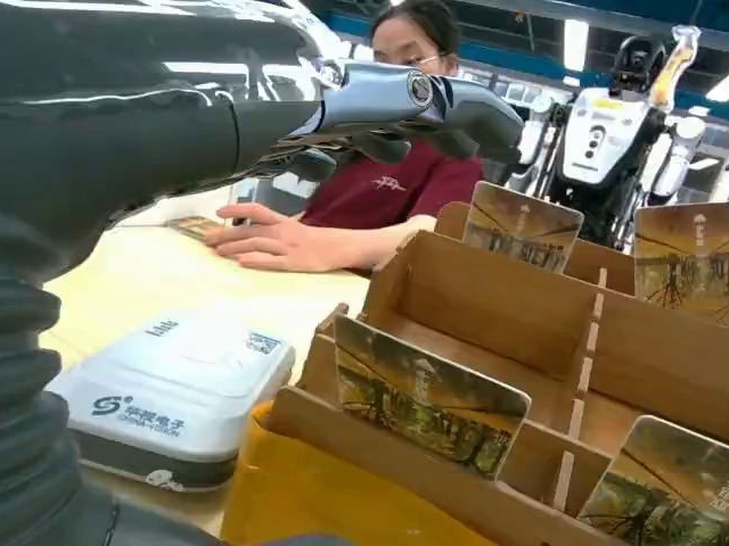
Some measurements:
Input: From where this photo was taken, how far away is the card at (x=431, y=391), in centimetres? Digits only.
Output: 12.6
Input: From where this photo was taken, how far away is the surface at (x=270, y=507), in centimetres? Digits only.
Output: 15.8
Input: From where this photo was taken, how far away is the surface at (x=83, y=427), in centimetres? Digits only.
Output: 18.3
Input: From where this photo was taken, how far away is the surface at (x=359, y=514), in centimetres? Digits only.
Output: 14.7
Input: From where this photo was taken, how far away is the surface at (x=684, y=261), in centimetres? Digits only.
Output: 20.7
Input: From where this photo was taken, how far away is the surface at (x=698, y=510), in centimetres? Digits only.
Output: 12.4
